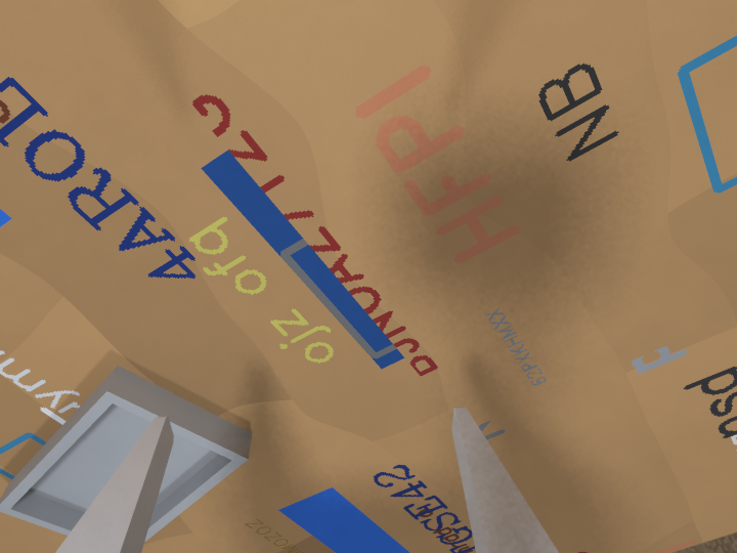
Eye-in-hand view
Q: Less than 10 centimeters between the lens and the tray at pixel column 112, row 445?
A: No.
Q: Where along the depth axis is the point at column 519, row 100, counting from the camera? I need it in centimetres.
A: It's 17.1 centimeters away.
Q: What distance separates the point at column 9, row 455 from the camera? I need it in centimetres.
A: I'd estimate 25.7 centimeters.
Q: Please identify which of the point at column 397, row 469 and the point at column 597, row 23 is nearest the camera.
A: The point at column 597, row 23 sits closer.
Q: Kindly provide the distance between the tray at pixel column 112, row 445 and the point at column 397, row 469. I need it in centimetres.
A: I get 12.9 centimeters.
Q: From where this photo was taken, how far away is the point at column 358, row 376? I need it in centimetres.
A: Looks like 23.7 centimeters.
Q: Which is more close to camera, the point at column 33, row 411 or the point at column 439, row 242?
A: The nearer one is the point at column 439, row 242.
